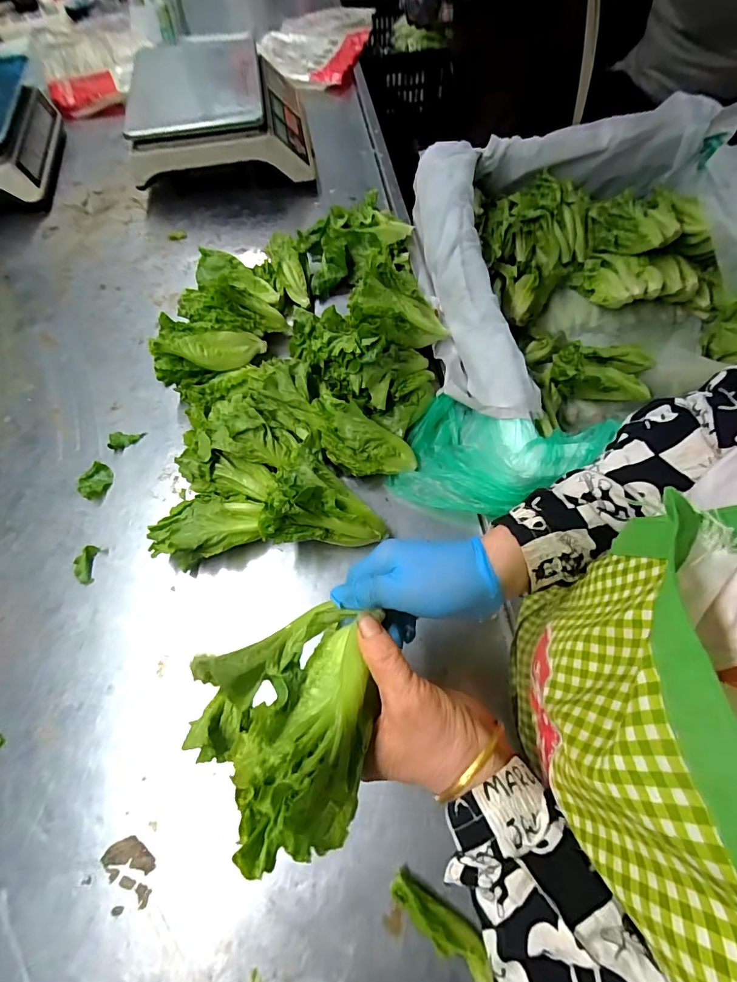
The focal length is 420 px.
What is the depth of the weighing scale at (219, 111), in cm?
81.2
